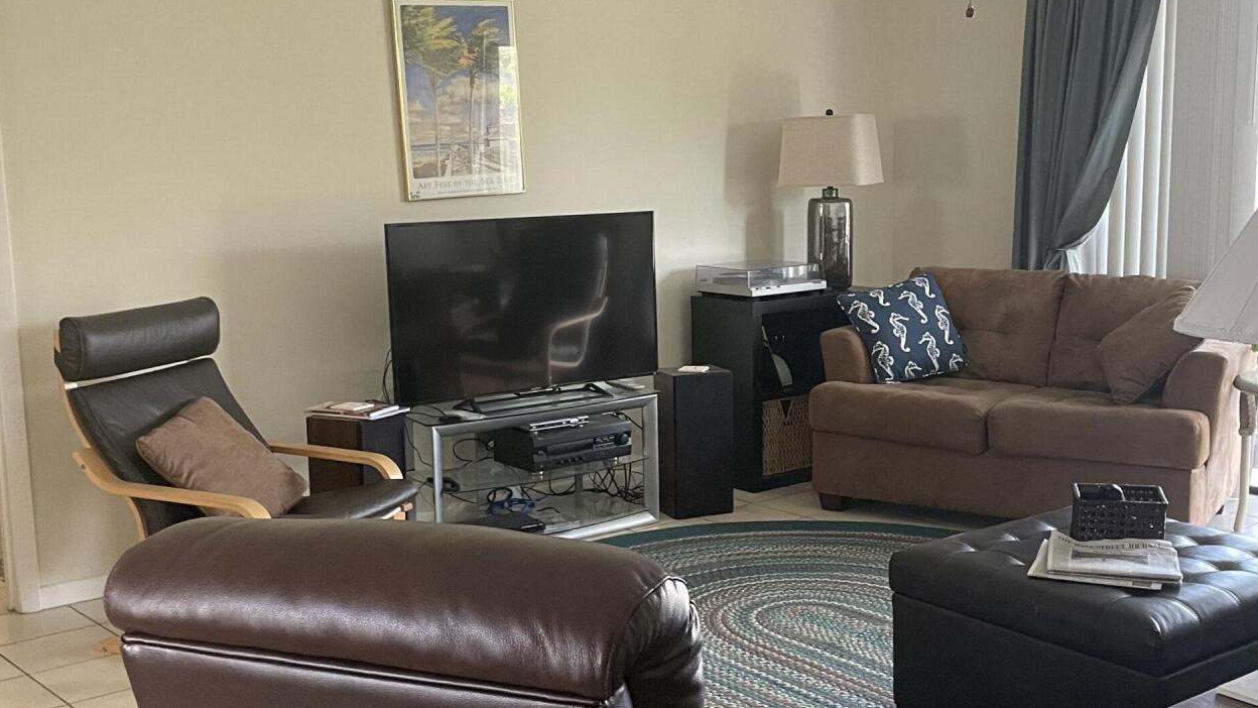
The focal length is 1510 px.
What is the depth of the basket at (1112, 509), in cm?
386.3
